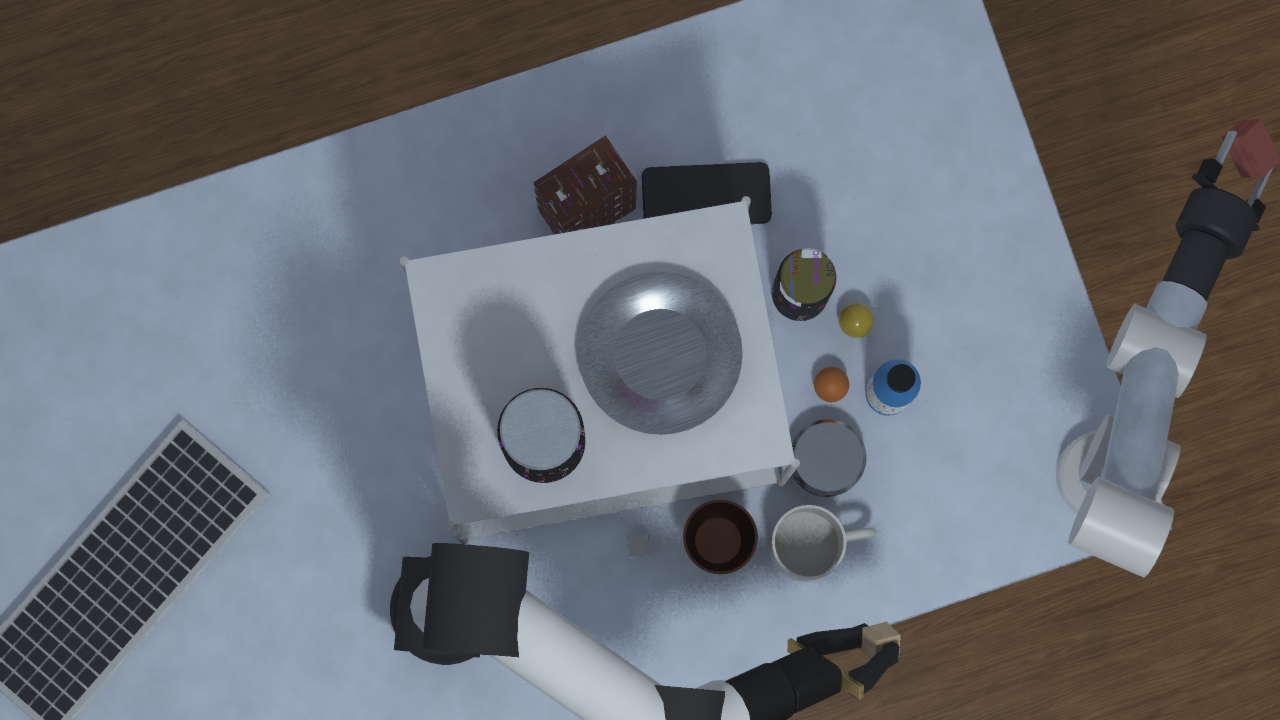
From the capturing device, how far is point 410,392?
3186 mm

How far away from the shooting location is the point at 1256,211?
10.161 feet

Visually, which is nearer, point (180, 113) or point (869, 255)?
point (869, 255)

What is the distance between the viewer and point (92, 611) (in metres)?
3.14

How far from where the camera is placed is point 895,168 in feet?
10.56

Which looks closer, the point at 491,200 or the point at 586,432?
the point at 586,432

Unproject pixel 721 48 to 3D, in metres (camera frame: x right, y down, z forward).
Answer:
(0.093, -0.356, 3.235)

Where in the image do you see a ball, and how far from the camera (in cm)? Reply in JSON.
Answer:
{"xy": [856, 320], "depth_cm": 315.9}

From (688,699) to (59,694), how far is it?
78.7 centimetres

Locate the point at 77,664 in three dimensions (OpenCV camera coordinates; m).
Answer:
(-0.622, 0.337, 3.131)

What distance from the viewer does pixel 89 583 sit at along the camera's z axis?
3144 mm

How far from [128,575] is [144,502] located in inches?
3.26

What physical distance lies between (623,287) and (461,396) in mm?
201

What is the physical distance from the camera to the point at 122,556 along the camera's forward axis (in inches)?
123.82

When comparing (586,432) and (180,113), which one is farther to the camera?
(180,113)

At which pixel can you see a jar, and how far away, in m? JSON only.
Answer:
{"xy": [803, 284], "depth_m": 3.059}

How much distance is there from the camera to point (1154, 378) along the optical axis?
9.721 feet

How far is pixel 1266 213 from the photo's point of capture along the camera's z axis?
4.17m

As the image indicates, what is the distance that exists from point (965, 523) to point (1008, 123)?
0.46m
